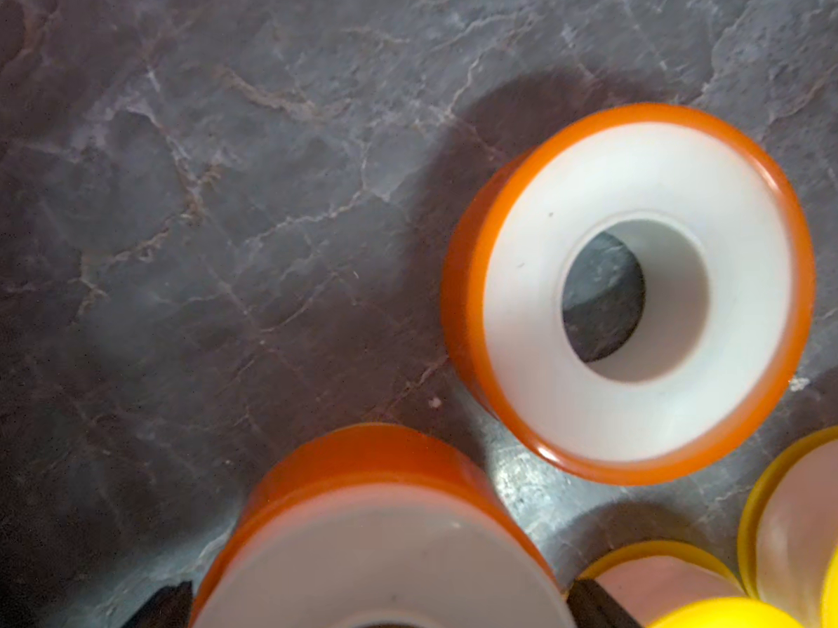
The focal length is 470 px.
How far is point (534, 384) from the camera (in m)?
0.095
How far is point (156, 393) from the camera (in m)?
0.116
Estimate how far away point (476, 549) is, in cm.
7.4
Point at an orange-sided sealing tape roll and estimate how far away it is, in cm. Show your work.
Pixel: (655, 176)
Edges: (507, 425), (766, 154)
Size in pixels = sqrt((766 - 507)^2 + (425 - 154)^2) = 375 px
True size: about 6.9 cm
Depth = focal length * true size / size in pixels = 470 * 6.9 / 375 = 8.6 cm
